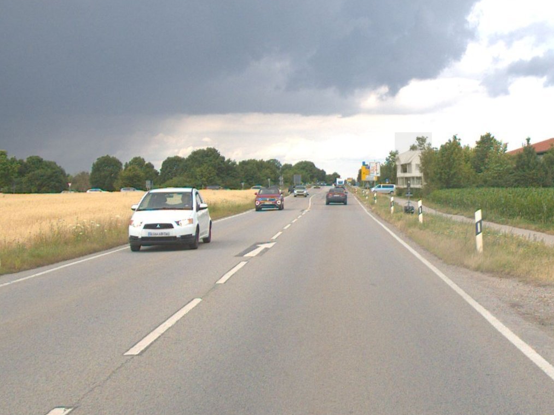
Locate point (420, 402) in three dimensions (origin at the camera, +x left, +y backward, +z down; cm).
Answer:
(-103, -631, 133)

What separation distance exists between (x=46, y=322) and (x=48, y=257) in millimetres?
9171

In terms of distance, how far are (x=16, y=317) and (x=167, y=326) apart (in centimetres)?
233

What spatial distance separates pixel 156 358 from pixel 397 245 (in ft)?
51.4

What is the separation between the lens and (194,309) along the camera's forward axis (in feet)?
36.4

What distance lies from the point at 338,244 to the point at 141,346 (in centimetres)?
1513

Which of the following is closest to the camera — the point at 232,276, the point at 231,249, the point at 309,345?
the point at 309,345

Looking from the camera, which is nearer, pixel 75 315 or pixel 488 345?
pixel 488 345

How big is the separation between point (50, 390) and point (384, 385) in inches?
99.0

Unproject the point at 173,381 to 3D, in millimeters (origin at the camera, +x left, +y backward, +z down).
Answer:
(795, -6990, 1285)

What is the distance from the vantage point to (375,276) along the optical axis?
1512 centimetres

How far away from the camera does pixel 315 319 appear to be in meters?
10.1

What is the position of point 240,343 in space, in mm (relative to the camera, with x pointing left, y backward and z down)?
(350, -8653, 1253)

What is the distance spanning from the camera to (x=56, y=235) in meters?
25.6

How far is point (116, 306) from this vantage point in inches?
464

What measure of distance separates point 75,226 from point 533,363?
21.9 m

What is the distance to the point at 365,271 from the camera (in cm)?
1595

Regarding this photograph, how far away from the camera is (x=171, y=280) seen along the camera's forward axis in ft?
49.1

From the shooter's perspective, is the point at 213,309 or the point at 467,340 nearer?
the point at 467,340

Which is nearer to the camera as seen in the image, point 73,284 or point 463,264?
point 73,284

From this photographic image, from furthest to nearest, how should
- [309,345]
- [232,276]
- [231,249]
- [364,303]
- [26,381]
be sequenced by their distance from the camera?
1. [231,249]
2. [232,276]
3. [364,303]
4. [309,345]
5. [26,381]

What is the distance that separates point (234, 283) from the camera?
13928mm

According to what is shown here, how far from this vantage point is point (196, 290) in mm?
13152
